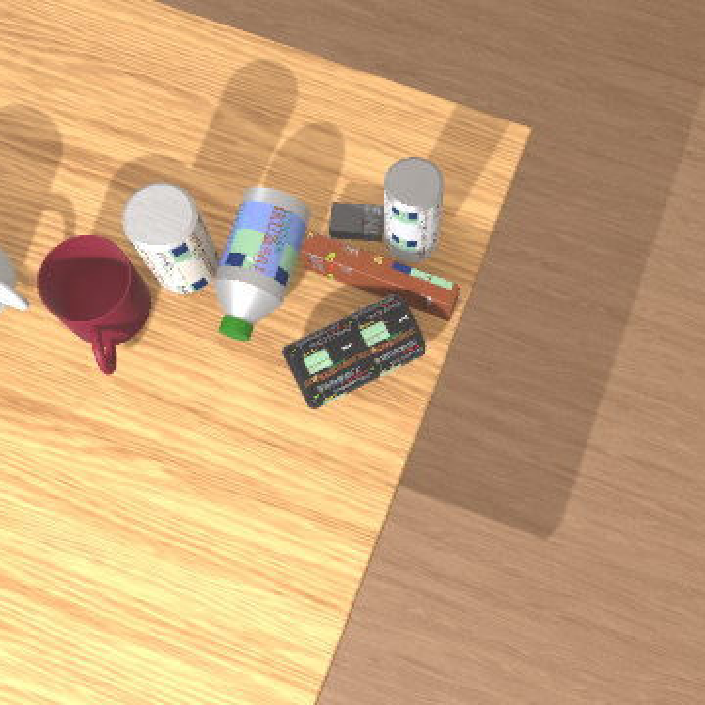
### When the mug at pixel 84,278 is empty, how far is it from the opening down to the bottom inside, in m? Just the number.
0.075

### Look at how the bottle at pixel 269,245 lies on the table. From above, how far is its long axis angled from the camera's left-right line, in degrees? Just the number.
74

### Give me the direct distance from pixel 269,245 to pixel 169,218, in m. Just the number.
0.099

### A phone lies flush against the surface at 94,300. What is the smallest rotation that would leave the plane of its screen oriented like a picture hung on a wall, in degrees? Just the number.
90

